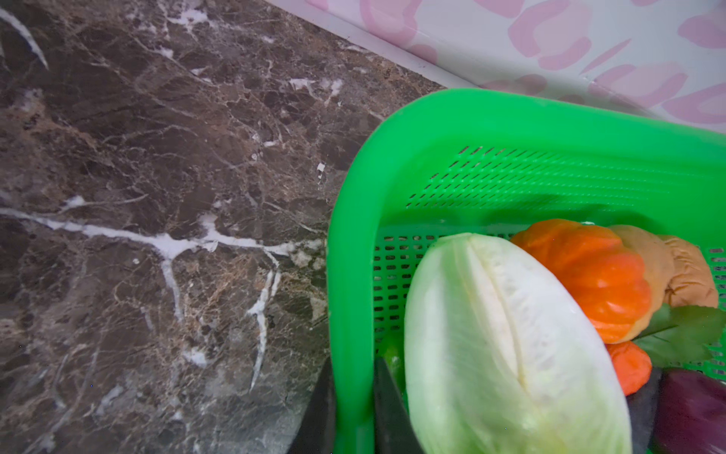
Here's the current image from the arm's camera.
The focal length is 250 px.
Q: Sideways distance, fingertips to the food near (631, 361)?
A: 21.0 cm to the right
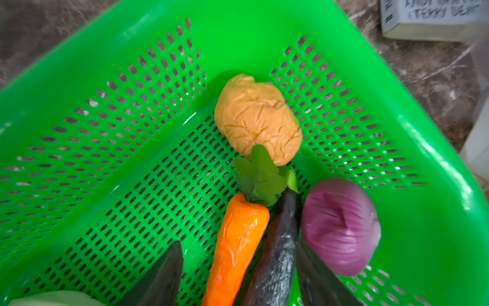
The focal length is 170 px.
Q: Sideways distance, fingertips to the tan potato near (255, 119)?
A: 1.5 cm to the right
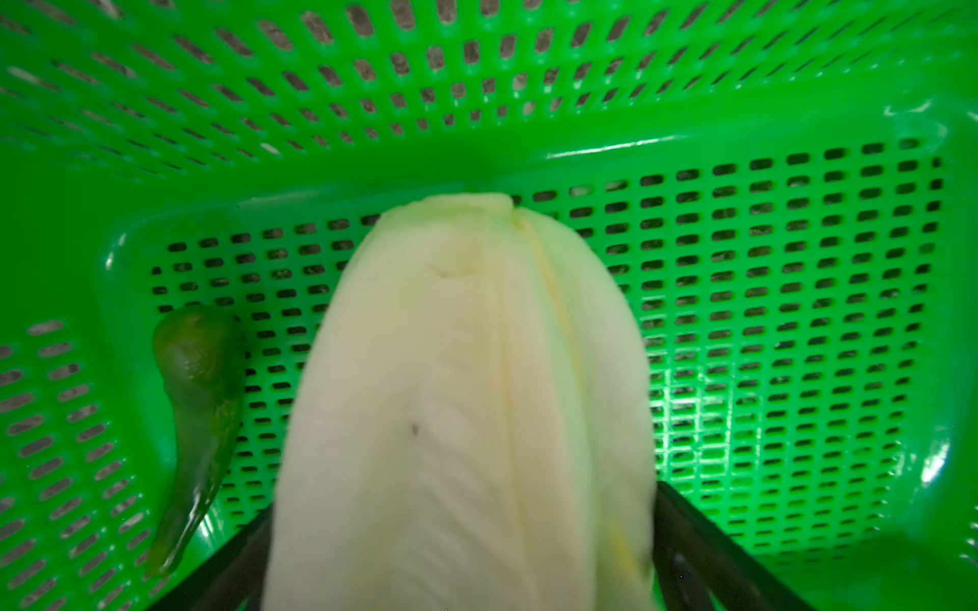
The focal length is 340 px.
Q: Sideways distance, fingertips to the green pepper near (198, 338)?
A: 8.6 cm to the left
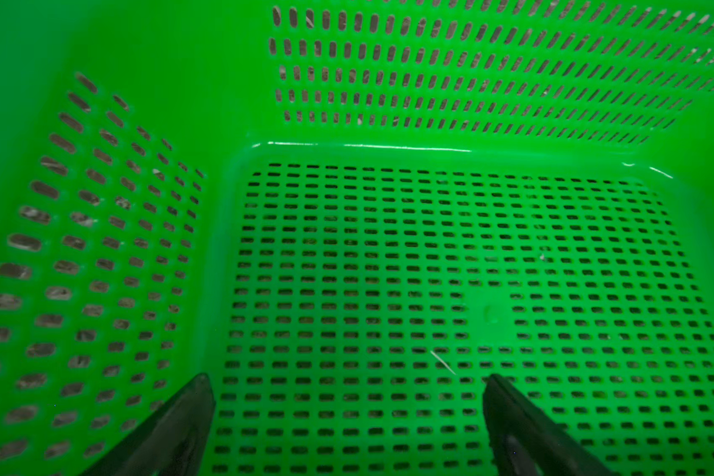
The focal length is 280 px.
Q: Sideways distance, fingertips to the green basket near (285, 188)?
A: 3.4 cm to the left
